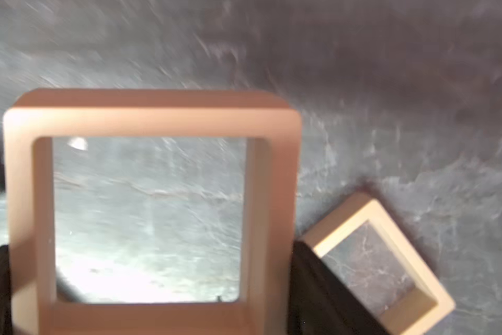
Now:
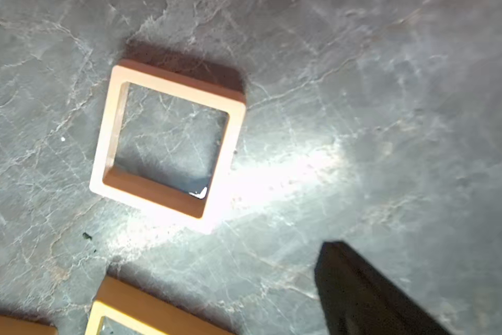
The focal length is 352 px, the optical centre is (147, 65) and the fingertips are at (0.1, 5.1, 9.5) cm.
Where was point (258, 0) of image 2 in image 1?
[481, 230]
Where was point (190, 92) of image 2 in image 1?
[420, 265]
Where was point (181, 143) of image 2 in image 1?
[357, 286]
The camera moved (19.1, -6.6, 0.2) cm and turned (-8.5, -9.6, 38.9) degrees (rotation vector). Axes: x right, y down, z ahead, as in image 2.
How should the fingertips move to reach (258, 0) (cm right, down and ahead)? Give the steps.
Same point in image 1: (481, 230)
Lens distortion: small
Corrected for the turn = (481, 230) rotated by (8.5, 9.6, -38.9) degrees = (630, -110)
Shift in x = 630 - 258 = 372 px
Pixels from centre = 630 - 147 = 483 px
Depth = (focal length * move right - pixels from centre * move ahead) / shift = (352 * 19.1 - 483 * 0.2) / 372 = (6723.2 - 96.6) / 372 = 6626.6 / 372 = 17.8 cm
Right of the camera ~ 5.6 cm
Down from the camera ~ -3.1 cm
From the fingertips = (right, down, depth) - fingertips = (5.6, -3.1, 17.8) - (0.1, 5.1, 9.5) = (5.5, -8.2, 8.3) cm
Is that point where the fingertips would close? no
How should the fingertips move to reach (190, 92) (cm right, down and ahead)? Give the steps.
Same point in image 1: (420, 265)
Lens distortion: small
Corrected for the turn = (420, 265) rotated by (8.5, 9.6, -38.9) degrees = (578, -27)
Shift in x = 578 - 190 = 388 px
Pixels from centre = 578 - 147 = 431 px
Depth = (focal length * move right - pixels from centre * move ahead) / shift = (352 * 19.1 - 431 * 0.2) / 388 = (6723.2 - 86.2) / 388 = 6637 / 388 = 17.1 cm
Right of the camera = (x - centre x) * depth / focal length = (190 - 147) * 17.1 / 352 = 2.1 cm
Down from the camera = (y - centre y) * depth / focal length = (92 - 65) * 17.1 / 352 = 1.3 cm
From the fingertips = (right, down, depth) - fingertips = (2.1, 1.3, 17.1) - (0.1, 5.1, 9.5) = (2.0, -3.8, 7.6) cm
Is that point where the fingertips would close? no
